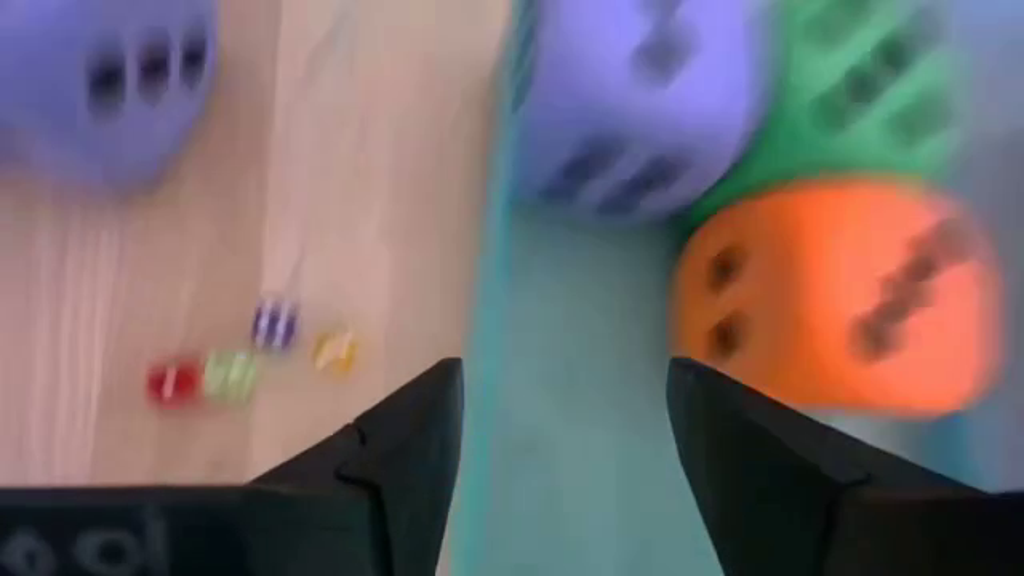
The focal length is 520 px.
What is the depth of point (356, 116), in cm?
21.4
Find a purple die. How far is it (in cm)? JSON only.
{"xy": [642, 74], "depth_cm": 15.5}
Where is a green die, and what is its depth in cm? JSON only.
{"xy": [232, 367], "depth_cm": 17.8}
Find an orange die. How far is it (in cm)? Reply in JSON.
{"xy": [837, 288], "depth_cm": 15.9}
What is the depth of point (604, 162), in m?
0.174
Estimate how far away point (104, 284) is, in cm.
17.9
